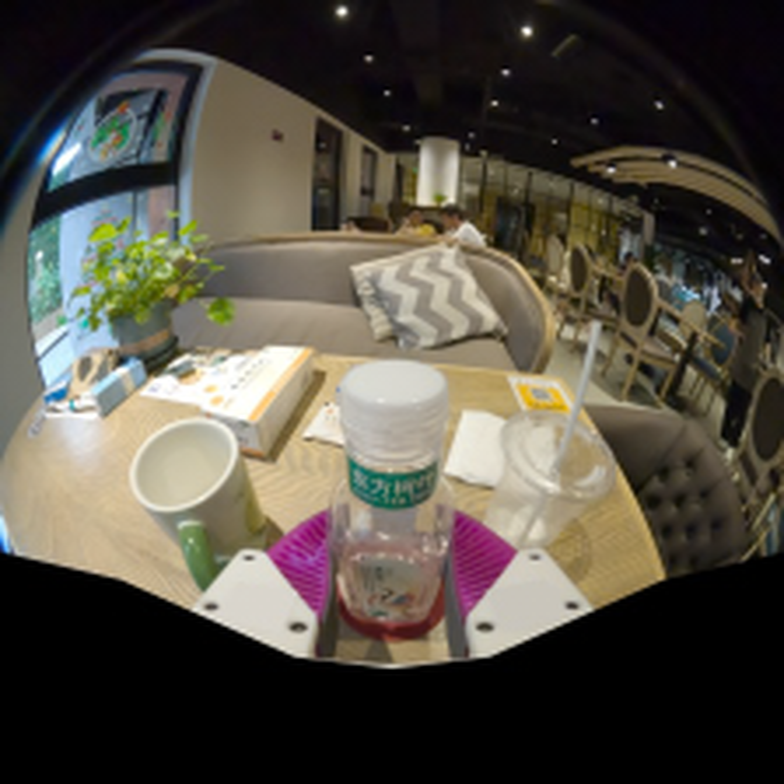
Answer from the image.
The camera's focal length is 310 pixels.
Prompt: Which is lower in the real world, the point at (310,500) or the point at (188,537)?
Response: The point at (310,500)

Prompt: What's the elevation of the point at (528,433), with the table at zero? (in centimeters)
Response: About 11.0 cm

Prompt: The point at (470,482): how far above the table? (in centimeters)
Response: About 0.0 cm

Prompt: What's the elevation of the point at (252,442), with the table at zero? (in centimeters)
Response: About 2.1 cm

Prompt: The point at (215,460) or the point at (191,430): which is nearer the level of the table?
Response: The point at (215,460)

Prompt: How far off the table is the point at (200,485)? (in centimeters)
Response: About 5.0 cm

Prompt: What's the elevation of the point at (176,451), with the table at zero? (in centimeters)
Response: About 8.0 cm

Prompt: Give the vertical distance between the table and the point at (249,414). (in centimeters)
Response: About 5.1 cm

